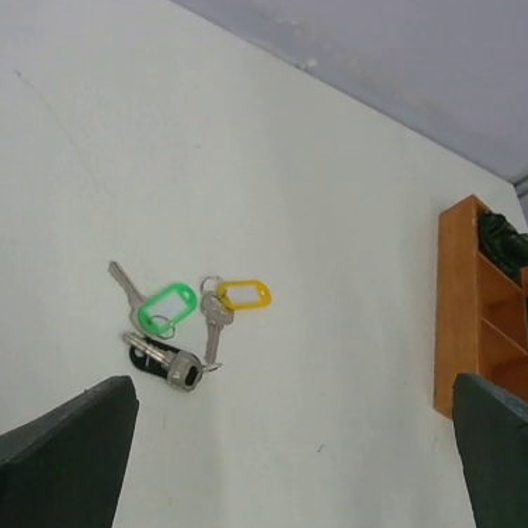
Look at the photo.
Robot, how far forward along the approach axis is the yellow-tagged key from your fingertips? Give it in millimeters. Number only. Answer: 184
Along the gripper's forward direction, how far do the fingertips have left to the green tag? Give it in millimeters. Number only. Answer: 149
Which direction and how far sideways to align the fingertips with the yellow-tagged key? Give it in millimeters. Number only. Count left as positive. Answer: 39
sideways offset the green tag vs gripper
Give it in millimeters. Number only. Positive means left. Answer: 81
